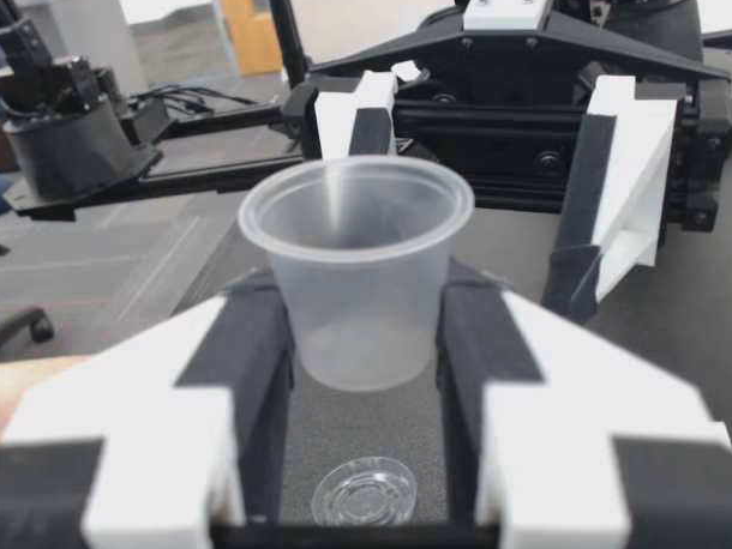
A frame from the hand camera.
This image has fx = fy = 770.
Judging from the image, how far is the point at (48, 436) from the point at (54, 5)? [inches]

125.1 in

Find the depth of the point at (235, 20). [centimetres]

316.1 cm

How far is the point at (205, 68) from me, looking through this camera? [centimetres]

340.1 cm

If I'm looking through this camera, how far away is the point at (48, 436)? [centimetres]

6.2 cm

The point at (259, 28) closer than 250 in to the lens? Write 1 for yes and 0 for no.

1

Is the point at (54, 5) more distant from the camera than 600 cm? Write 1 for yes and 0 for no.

0

